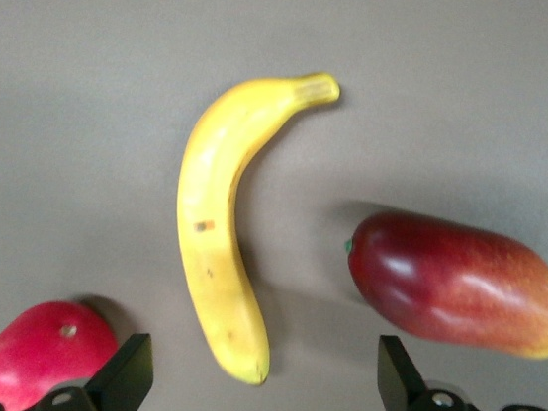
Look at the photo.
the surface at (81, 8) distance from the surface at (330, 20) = 16.3 cm.
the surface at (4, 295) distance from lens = 28.4 cm.
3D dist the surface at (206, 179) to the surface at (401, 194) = 11.7 cm.
